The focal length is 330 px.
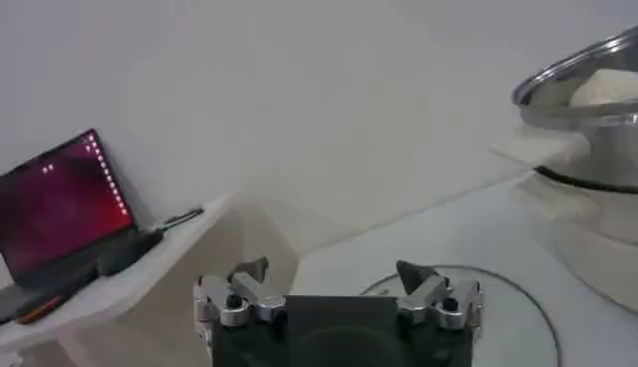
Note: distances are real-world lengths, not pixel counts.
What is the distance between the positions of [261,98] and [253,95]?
17mm

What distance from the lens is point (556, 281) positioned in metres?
0.39

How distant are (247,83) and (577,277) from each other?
2.023 ft

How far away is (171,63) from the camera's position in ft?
2.21

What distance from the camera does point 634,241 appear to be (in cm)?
28.1

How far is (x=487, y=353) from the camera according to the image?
35.6 cm

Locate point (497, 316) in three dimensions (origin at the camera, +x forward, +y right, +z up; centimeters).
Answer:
(39.0, 21.6, -15.8)

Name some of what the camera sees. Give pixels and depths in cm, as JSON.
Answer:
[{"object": "laptop", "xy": [64, 210], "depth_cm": 76.9}]

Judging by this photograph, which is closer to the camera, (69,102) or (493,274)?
(493,274)

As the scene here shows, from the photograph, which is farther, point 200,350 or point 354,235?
point 200,350

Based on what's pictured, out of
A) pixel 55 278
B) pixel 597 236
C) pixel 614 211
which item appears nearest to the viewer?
pixel 614 211

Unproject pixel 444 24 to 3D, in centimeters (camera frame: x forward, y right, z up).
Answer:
(58.4, 22.7, 28.5)

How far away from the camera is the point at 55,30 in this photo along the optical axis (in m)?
0.68

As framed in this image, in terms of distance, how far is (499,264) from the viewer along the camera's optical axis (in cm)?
46.1

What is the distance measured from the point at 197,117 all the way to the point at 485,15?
1.923ft

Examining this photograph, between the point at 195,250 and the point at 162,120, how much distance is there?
325 millimetres

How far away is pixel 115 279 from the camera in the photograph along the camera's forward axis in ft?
1.56

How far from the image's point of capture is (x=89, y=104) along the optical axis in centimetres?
72.6
